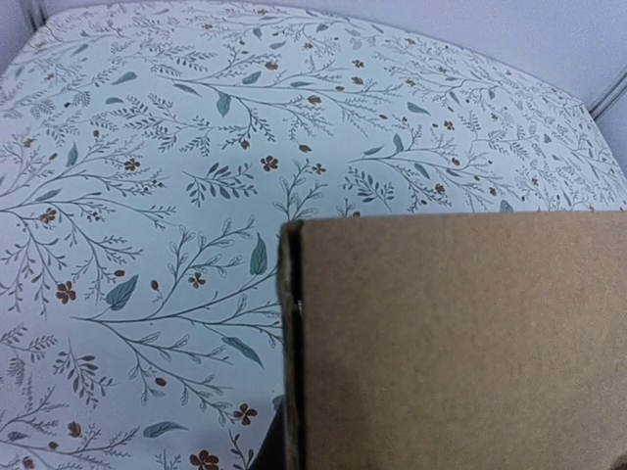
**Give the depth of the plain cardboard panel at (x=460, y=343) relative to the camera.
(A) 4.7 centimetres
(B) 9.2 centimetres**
A

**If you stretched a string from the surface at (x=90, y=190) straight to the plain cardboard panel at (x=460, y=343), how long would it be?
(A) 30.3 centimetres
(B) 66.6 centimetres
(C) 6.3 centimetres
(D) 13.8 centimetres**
A

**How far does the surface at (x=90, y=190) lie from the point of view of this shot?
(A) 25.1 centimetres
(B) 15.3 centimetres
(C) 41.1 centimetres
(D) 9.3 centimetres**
A

